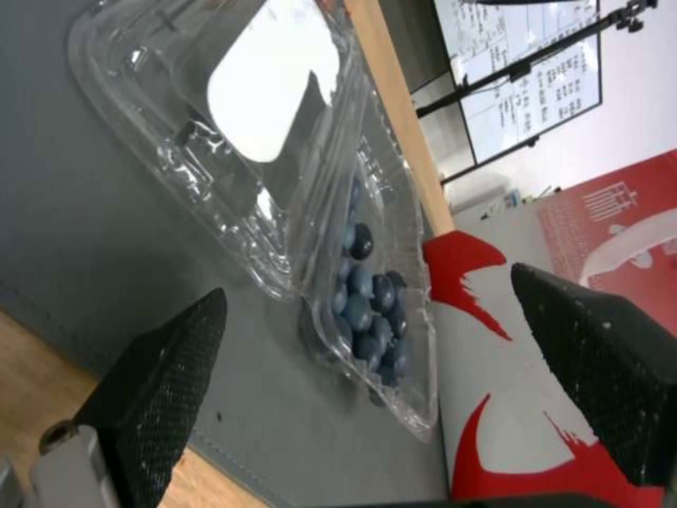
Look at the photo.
Taking depth into account, what's the distance between pixel (492, 471) and pixel (452, 135)? Roughly is fine. Tell me briefly. Straight-line distance, pixel (492, 471) to pixel (452, 135): 2847 millimeters.
Taking depth into account, what's the distance between pixel (625, 75) and pixel (415, 439)? Roughly is fine. Tell me briefly. Straight-line distance, pixel (625, 75) to pixel (415, 439): 2906 millimeters.
Taking depth into account, what's the distance between pixel (617, 366) and pixel (36, 398)? Roughly is fine. Tell me briefly. Straight-line distance, pixel (617, 366) to pixel (36, 398): 132 millimeters.
